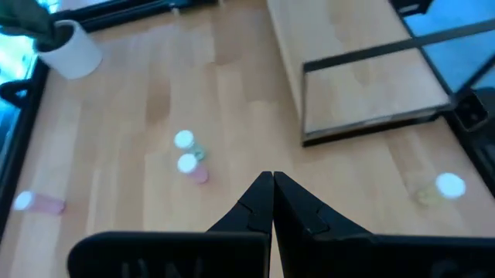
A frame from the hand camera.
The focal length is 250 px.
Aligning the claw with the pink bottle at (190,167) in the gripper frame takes 9 centimeters left and 9 centimeters down.
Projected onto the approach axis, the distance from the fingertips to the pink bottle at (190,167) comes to 20 centimeters.
